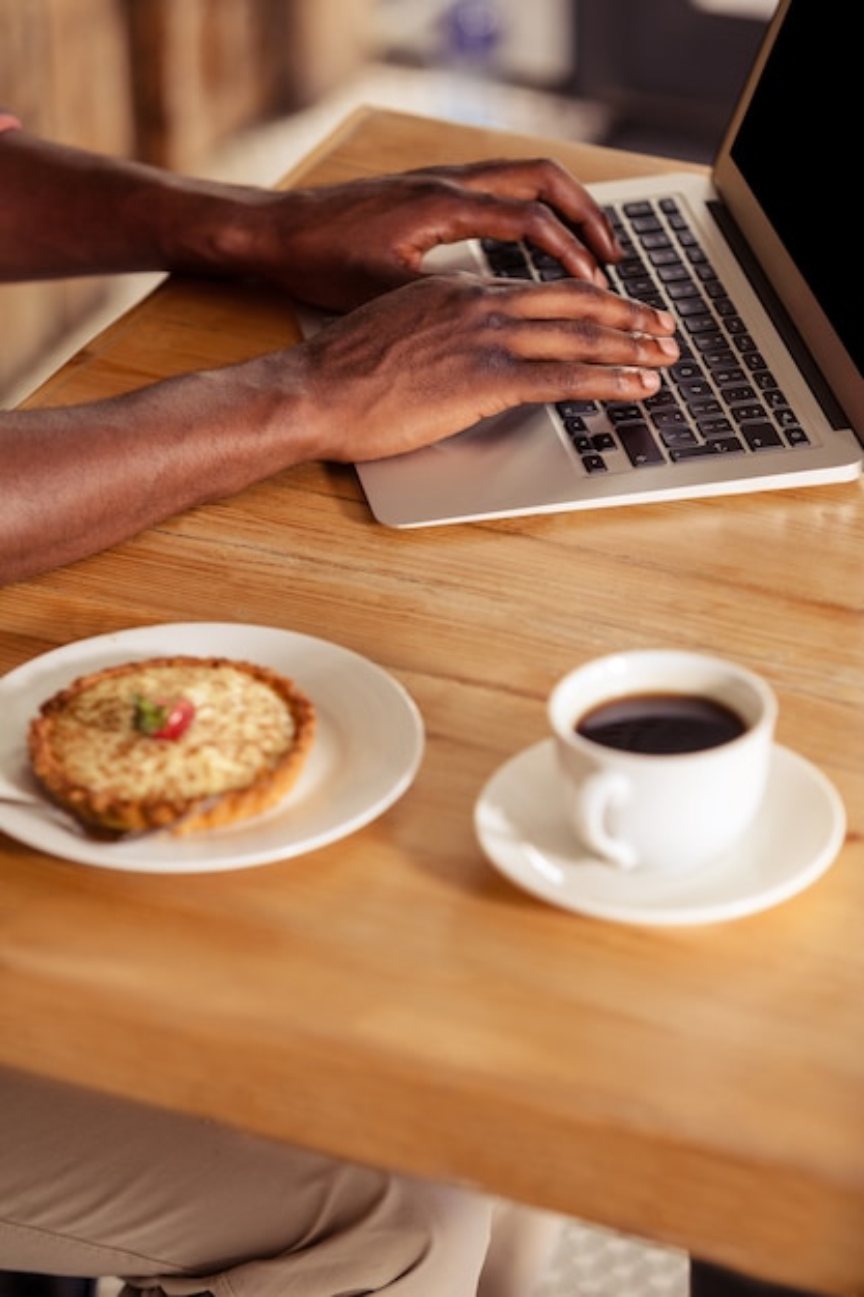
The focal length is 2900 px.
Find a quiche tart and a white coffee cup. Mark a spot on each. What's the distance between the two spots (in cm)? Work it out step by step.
Quiche tart: pixel (170, 744), depth ≈ 121.7 cm
White coffee cup: pixel (661, 782), depth ≈ 114.1 cm
Difference in the image plane ≈ 20.1 cm
Depth difference = 121.7 - 114.1 = 7.6 cm
Total distance = sqrt(difference in the image plane^2 + depth difference^2) = sqrt(20.1^2 + 7.6^2) = 21.5 cm
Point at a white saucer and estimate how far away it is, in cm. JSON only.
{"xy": [653, 898], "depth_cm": 116.5}
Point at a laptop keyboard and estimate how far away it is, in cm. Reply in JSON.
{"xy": [703, 371], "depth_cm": 155.4}
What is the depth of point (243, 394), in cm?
147.1
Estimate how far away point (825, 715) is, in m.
1.30
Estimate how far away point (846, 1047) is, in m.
1.12
